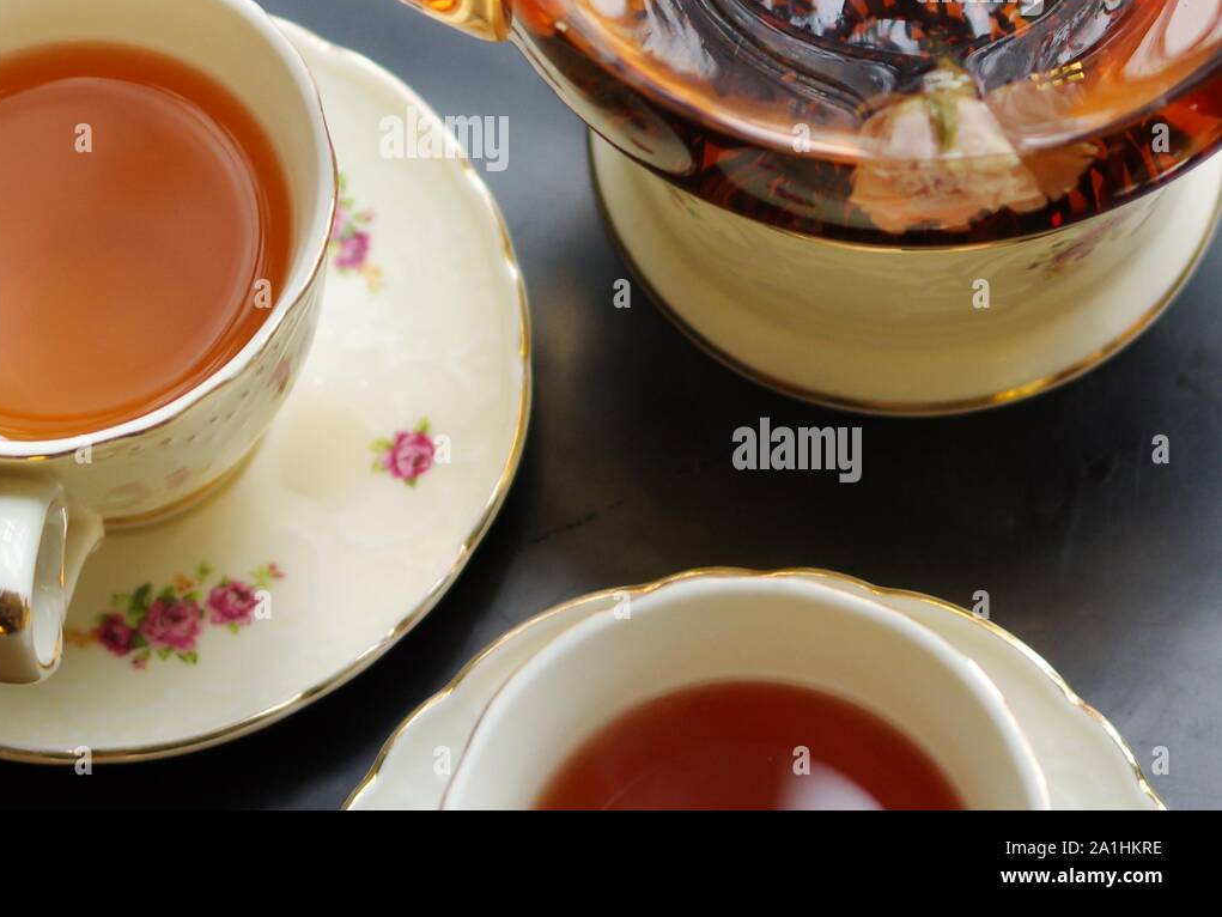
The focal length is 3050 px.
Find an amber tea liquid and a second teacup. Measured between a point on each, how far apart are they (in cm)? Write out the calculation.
Amber tea liquid: at (68, 240), depth ≈ 51.1 cm
Second teacup: at (739, 657), depth ≈ 47.5 cm
Difference across the image ≈ 12.6 cm
Depth difference = 51.1 - 47.5 = 3.6 cm
Distance = √(difference across the image² + depth difference²) = √(12.6² + 3.6²) = 13.1 cm
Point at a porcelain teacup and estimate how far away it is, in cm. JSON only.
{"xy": [68, 471], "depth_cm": 47.4}
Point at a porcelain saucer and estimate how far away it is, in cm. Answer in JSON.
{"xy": [200, 570], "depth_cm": 52.3}
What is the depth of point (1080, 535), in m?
0.530
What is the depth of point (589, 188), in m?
0.560
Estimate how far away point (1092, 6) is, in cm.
47.5
